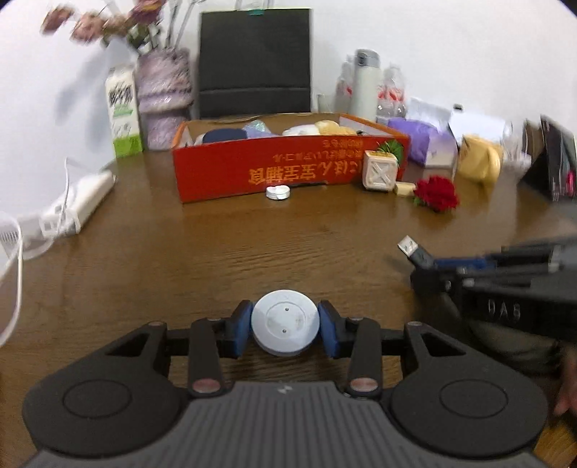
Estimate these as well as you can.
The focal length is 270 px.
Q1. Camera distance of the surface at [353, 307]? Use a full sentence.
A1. Relative to the camera, the surface at [353, 307] sits at a depth of 18 cm.

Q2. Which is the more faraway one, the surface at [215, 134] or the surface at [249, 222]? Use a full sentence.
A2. From the camera's viewpoint, the farther of the surface at [215, 134] and the surface at [249, 222] is the surface at [215, 134].

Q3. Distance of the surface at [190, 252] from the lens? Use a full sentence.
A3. The surface at [190, 252] lies at roughly 23 cm from the camera.

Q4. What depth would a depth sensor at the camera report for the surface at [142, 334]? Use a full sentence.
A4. The range from the camera to the surface at [142, 334] is 8 cm.

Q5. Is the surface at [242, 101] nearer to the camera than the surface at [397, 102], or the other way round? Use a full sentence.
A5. Measured from the camera, the closer of the surface at [397, 102] and the surface at [242, 101] is the surface at [242, 101].

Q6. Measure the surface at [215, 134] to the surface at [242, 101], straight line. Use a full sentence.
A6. From the surface at [215, 134] to the surface at [242, 101] it is 21 cm.

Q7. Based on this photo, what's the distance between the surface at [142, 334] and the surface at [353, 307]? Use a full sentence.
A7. From the surface at [142, 334] to the surface at [353, 307] it is 13 cm.

